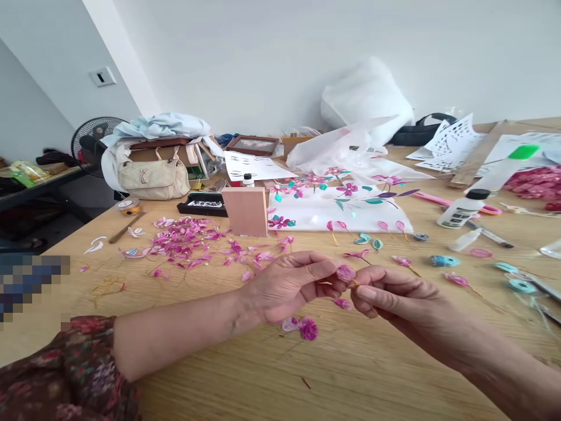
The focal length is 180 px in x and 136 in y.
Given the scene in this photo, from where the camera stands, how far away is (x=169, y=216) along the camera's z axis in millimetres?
467

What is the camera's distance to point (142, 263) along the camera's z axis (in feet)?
1.046

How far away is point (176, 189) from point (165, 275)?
0.368m

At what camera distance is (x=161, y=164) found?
1.604 feet

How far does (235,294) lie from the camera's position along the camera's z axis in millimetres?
194

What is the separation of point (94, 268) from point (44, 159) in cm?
151.5

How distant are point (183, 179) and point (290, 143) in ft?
1.557

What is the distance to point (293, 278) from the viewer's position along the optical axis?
19.9 centimetres

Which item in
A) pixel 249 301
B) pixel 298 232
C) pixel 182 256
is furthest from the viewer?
pixel 298 232

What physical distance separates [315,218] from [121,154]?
65.4 cm

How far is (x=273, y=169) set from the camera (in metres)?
0.687

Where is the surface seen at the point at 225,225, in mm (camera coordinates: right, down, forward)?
(-136, 51, 435)

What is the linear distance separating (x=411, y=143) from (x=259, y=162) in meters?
0.624

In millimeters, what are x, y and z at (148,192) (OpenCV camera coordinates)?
(-434, -79, 518)

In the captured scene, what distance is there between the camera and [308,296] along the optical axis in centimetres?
22.7

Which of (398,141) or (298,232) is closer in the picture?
(298,232)

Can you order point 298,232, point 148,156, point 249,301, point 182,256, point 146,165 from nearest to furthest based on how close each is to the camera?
point 249,301 → point 182,256 → point 298,232 → point 146,165 → point 148,156

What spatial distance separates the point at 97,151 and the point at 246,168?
85.1cm

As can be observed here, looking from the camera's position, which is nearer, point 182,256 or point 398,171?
point 182,256

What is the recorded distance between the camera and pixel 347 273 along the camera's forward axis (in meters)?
0.201

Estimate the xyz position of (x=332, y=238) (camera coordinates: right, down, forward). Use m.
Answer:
(0.094, 0.073, 0.399)

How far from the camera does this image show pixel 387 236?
0.411m

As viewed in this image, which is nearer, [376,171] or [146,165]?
[146,165]
